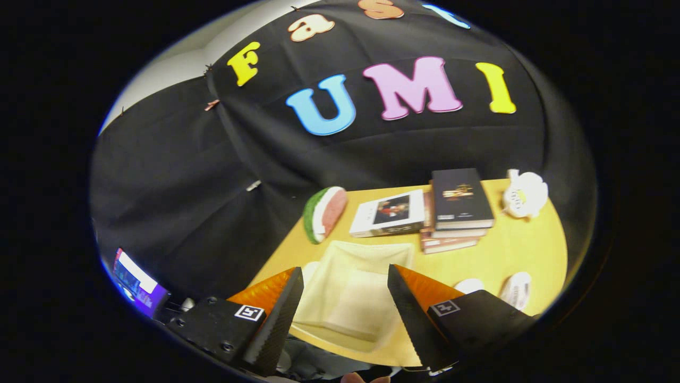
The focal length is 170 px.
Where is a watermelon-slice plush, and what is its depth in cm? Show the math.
Pixel: (324, 208)
Edges: (306, 203), (337, 220)
Apparent size = sqrt((337 - 306)^2 + (220 - 203)^2) = 35 px
Physical size ≈ 14.3 cm
Distance = focal length * physical size / apparent size = 170 * 14.3 / 35 = 69.5 cm
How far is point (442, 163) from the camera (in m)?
0.698
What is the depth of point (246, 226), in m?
0.930
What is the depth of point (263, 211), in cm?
104.2
